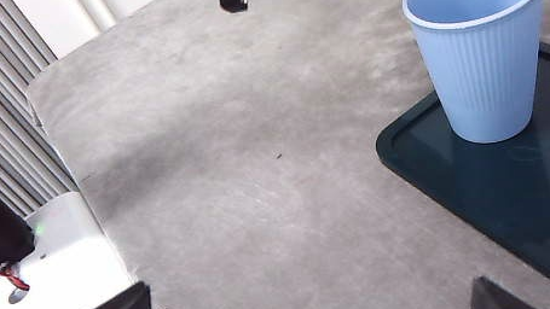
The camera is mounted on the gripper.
### Lateral shift needed to align the end effector with the blue cup at (474, 9) (centimeters)?
Maybe 10.9 cm right.

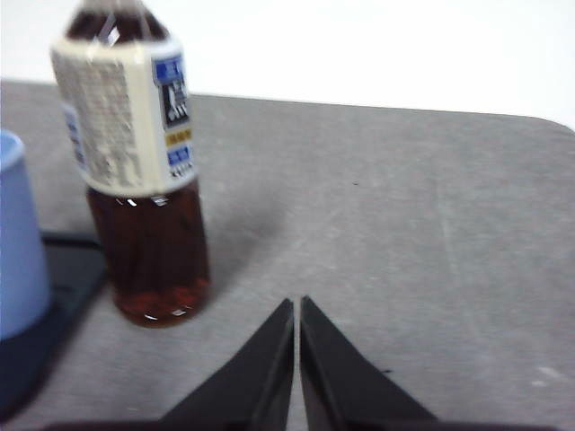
### Lateral shift needed to align the end effector with the dark tray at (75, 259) (centimeters)?
Maybe 17.0 cm left.

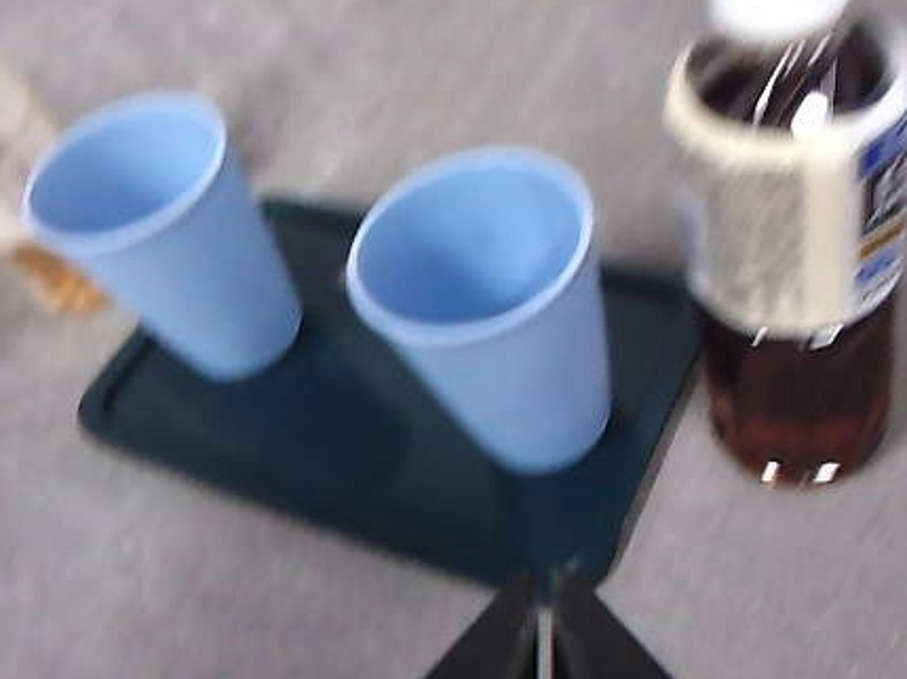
### Lateral shift needed to align the end effector with the label at (798, 218) (centimeters)?
Maybe 6.1 cm right.

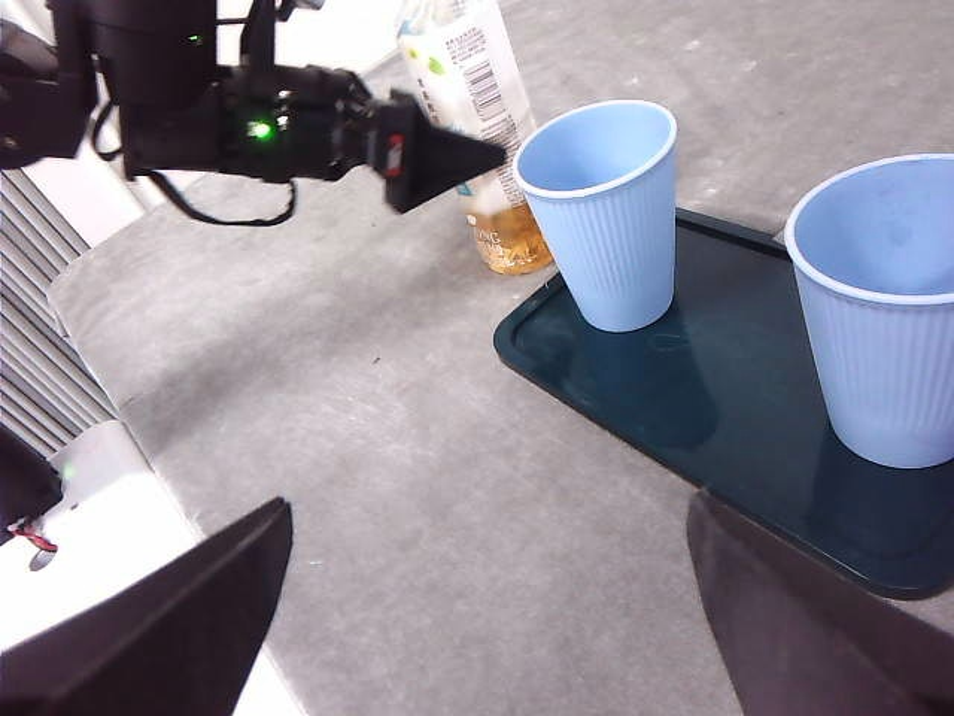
### Lateral shift needed to align the end effector with the tray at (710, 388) (centimeters)?
Maybe 11.3 cm right.

